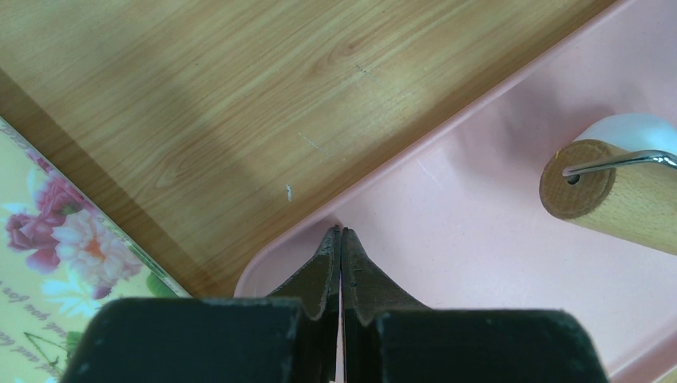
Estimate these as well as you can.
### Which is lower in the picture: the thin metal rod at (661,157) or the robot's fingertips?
the robot's fingertips

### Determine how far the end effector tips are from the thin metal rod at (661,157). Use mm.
111mm

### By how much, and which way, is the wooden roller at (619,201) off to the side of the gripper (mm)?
right by 89mm

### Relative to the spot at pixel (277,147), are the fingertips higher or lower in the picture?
lower

